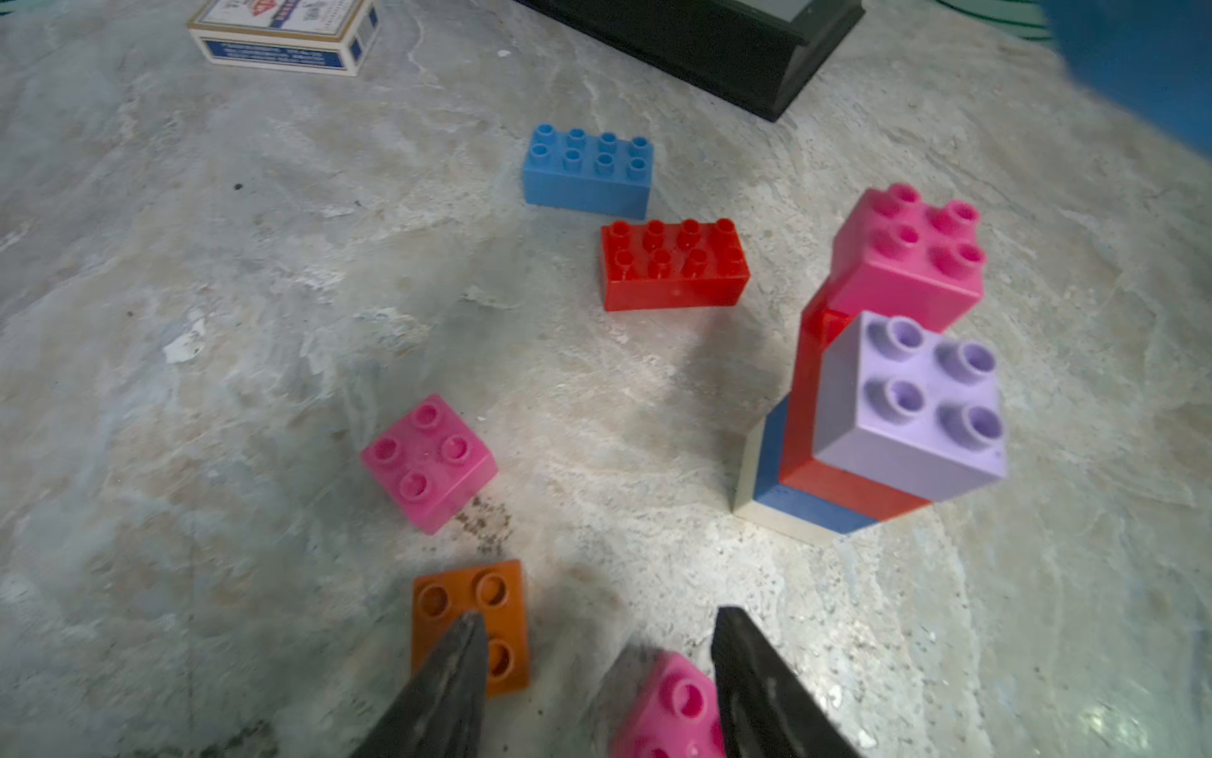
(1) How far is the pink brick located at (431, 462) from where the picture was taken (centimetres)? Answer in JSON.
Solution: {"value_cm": 14}
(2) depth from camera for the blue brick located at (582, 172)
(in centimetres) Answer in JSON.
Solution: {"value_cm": 21}
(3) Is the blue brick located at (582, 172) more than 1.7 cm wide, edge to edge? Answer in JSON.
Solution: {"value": true}
